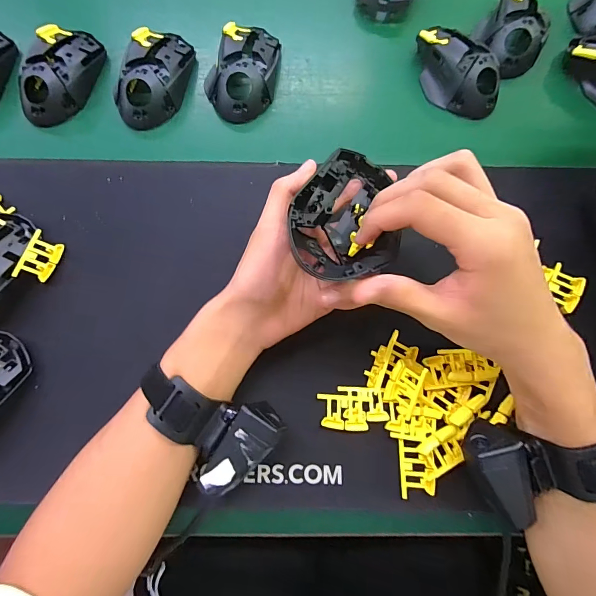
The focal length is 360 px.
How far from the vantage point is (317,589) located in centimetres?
43.3

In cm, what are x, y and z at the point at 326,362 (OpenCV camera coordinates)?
(2.4, 5.5, 32.3)

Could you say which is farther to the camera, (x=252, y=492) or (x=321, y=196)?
(x=252, y=492)

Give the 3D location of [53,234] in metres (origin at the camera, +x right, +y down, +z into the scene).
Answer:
(-0.226, -0.060, 0.314)

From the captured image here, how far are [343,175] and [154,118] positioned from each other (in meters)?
0.219

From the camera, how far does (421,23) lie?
0.409 metres

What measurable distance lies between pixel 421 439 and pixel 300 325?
134mm

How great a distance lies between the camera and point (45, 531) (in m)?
0.238

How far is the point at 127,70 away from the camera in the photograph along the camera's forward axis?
332 mm

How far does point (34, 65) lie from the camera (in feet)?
1.067

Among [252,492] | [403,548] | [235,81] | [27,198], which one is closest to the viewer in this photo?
[252,492]

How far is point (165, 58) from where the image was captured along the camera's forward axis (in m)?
0.341

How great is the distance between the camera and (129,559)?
0.255 meters

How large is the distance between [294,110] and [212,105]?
0.290 feet

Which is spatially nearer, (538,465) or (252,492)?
(538,465)

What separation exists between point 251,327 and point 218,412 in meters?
0.067

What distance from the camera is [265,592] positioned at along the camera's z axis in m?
0.424

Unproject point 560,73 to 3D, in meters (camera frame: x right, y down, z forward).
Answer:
(0.294, -0.254, 0.402)

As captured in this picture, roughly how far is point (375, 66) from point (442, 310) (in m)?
0.319

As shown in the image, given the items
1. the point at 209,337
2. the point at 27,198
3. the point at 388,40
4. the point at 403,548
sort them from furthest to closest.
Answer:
1. the point at 403,548
2. the point at 388,40
3. the point at 27,198
4. the point at 209,337

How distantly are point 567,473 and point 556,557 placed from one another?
0.258 ft

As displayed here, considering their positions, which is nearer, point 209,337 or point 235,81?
point 209,337

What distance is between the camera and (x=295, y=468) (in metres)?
0.302
